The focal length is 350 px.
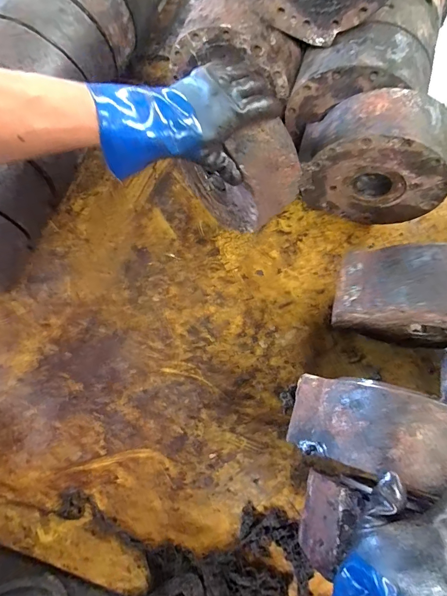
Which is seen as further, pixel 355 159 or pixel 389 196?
pixel 389 196

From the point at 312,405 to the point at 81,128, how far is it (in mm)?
415

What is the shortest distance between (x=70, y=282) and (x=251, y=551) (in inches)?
20.94

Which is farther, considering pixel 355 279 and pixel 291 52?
pixel 291 52

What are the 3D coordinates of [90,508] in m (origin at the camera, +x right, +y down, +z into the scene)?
(-0.201, 0.318, 0.535)

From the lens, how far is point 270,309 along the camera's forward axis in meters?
0.626

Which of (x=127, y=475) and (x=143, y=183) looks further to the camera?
(x=143, y=183)

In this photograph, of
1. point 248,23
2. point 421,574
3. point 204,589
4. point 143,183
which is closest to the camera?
point 421,574

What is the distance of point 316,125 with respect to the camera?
577 mm

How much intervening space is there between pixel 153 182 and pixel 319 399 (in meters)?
0.521

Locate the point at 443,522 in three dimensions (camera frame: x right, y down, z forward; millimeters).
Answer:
(193, 197, 307)

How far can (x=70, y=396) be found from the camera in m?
0.587

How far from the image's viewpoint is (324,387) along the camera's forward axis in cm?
44.1

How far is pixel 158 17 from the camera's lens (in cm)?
82.2

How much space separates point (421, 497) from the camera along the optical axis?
34.1cm

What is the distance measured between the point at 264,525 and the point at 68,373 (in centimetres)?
39.3

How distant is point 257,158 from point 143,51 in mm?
557

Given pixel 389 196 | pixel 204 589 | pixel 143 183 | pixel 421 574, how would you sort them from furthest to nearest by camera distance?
pixel 143 183 → pixel 389 196 → pixel 204 589 → pixel 421 574

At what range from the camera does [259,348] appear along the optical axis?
1.990 ft

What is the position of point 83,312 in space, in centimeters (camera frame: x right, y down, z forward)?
(-25.3, 2.6, 63.2)

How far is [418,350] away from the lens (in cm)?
59.5

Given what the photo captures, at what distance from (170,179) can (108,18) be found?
0.291 meters

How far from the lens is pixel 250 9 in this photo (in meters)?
0.518
